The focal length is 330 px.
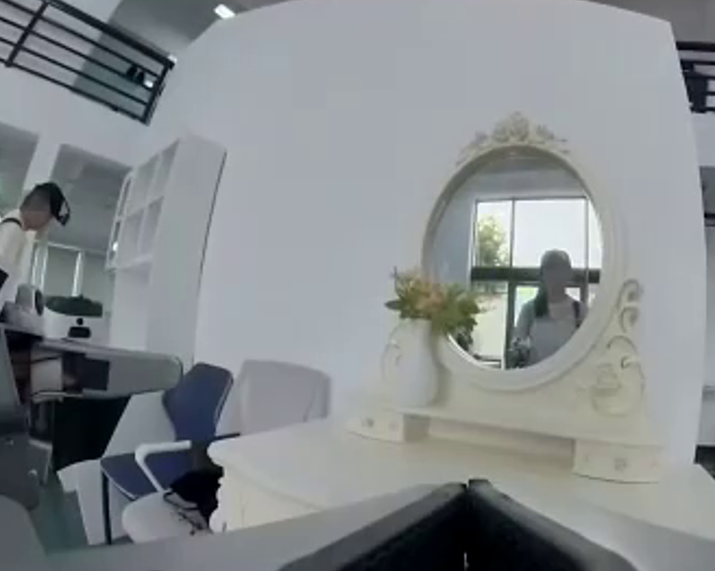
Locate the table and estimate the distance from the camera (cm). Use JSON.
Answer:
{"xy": [391, 465], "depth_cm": 57.7}

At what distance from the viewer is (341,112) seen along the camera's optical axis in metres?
1.228

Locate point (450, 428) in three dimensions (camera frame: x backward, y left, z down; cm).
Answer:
(-71.4, -20.6, 33.9)

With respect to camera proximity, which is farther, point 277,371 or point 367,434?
point 277,371

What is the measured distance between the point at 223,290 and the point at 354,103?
3.113ft

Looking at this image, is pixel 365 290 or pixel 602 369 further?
pixel 365 290

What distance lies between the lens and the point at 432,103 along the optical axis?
3.156 ft

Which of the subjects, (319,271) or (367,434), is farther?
(319,271)

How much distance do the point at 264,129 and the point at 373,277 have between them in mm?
1057

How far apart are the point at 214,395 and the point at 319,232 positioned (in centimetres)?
78.3

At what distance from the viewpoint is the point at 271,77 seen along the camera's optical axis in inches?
66.07

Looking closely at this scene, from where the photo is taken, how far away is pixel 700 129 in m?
1.401

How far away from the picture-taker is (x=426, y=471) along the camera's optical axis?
0.541 m

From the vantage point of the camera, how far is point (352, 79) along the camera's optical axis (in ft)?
4.070

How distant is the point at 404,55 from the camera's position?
1095mm

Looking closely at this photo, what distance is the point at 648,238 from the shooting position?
0.537m

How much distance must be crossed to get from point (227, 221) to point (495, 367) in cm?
138.8

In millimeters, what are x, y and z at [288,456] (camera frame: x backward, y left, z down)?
(-622, 149, 328)
